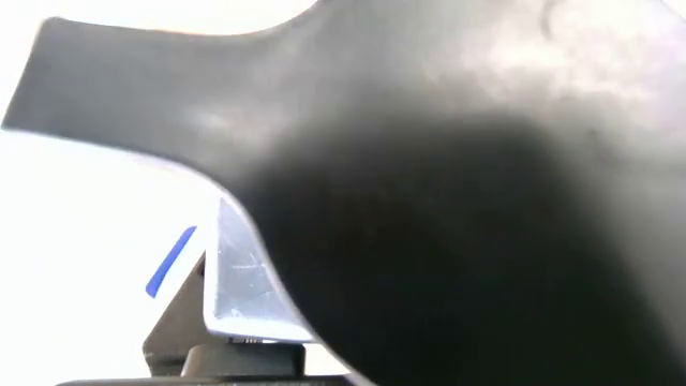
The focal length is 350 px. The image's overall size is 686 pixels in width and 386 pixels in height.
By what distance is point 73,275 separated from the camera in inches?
12.15

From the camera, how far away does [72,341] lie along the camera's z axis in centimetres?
29.3

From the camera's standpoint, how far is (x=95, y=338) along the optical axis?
0.297 meters

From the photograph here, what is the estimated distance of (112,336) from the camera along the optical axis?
30.0 centimetres

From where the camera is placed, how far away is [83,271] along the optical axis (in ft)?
1.025

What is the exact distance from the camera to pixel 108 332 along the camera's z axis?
0.300 meters

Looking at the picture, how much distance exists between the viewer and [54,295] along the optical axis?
0.982 feet
